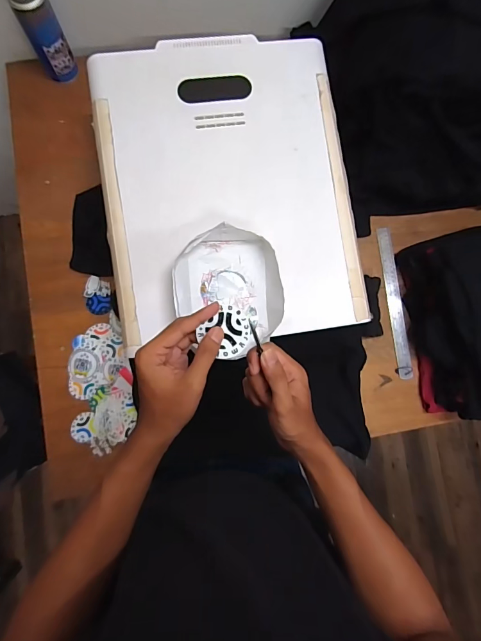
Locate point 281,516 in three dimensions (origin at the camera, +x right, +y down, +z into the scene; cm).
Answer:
(4.5, 21.5, 39.0)

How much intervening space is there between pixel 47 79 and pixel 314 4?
0.591 m

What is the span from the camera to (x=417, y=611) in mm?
369

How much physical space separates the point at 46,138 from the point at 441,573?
2.051 m

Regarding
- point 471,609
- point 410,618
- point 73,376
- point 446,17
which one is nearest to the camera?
point 410,618

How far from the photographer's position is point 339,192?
1.968 ft

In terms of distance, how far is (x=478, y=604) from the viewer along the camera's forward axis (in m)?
1.469

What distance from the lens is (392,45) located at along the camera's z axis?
1.886 feet

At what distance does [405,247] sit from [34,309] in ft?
2.522

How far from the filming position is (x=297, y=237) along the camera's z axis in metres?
0.588

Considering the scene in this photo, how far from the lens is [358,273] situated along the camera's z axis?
0.593 metres

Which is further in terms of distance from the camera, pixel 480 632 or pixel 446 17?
pixel 480 632

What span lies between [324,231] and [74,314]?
1.636 feet

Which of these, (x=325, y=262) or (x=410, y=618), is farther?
(x=325, y=262)

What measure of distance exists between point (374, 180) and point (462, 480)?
143.8 centimetres

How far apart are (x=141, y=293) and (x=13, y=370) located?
56.3 centimetres

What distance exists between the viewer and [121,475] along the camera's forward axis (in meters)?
0.357

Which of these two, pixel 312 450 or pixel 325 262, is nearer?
pixel 312 450

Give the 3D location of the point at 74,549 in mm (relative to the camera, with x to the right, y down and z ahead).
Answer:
(-159, 221, 343)

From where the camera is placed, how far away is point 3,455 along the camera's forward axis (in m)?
0.854

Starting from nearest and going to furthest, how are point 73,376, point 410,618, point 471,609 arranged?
1. point 410,618
2. point 73,376
3. point 471,609

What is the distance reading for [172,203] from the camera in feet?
1.891

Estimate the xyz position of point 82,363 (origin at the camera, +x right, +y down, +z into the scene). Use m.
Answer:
(-0.305, 0.083, 0.688)
